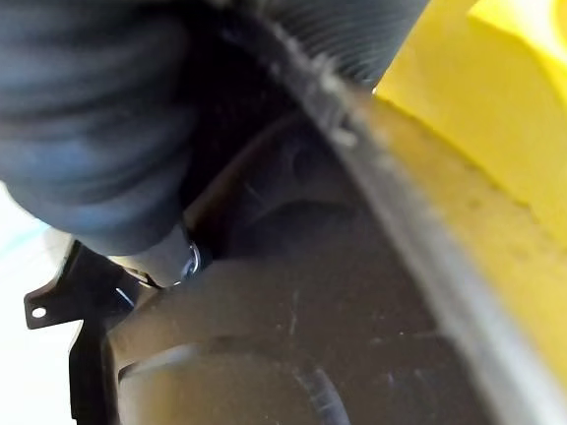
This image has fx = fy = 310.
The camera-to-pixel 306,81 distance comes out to 0.076 m.
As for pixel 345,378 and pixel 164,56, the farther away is pixel 345,378.
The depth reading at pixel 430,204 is 0.069 m.
